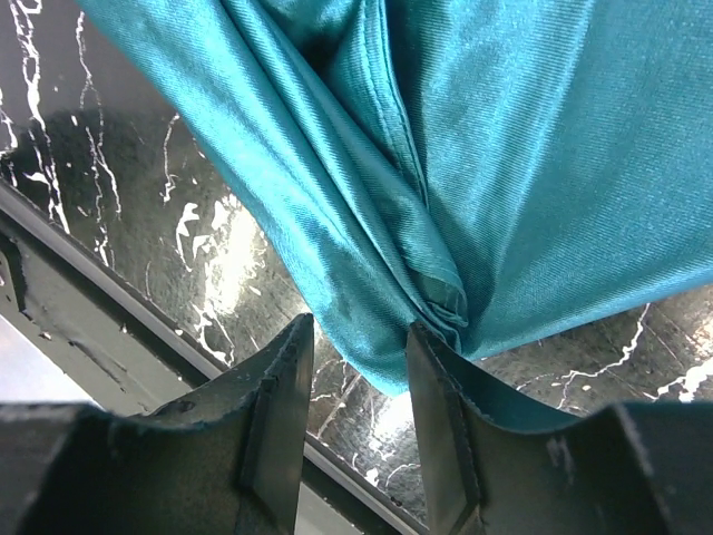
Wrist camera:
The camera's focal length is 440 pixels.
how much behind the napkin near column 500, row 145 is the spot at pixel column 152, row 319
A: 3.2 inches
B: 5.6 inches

B

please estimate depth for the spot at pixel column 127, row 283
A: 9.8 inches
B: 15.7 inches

A

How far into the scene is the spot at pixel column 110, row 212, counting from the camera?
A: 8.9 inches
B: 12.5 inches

A

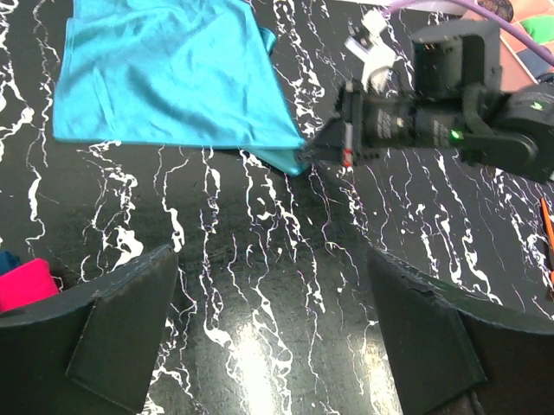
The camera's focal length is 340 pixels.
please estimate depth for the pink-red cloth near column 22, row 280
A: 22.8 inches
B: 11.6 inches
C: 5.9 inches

B

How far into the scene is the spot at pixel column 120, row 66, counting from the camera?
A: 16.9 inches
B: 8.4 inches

A

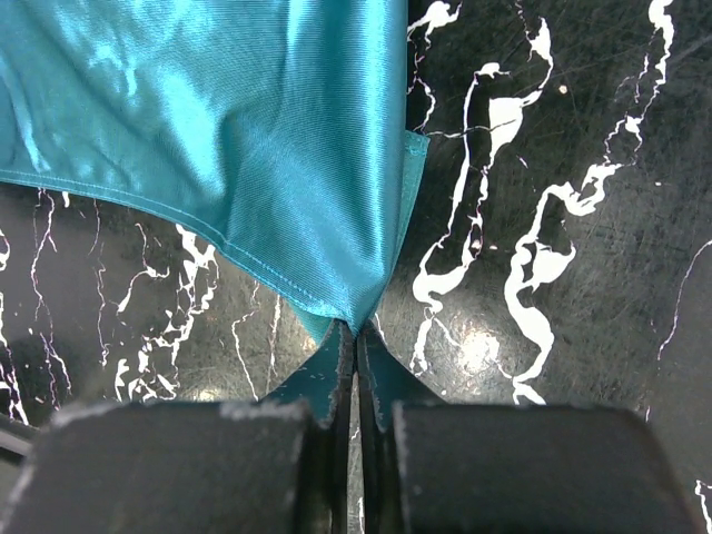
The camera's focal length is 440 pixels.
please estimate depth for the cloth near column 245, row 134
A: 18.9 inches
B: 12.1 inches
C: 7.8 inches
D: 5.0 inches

C

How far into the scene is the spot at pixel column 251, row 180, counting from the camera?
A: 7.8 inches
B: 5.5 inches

A

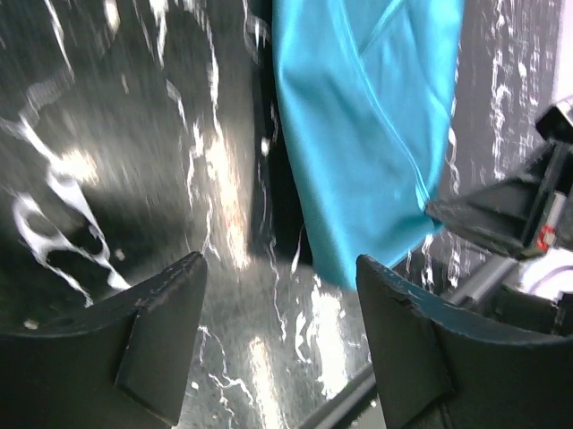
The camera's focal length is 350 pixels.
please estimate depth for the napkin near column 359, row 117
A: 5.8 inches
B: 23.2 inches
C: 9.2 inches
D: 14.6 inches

C

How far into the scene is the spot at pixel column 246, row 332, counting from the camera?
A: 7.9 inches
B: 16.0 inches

A

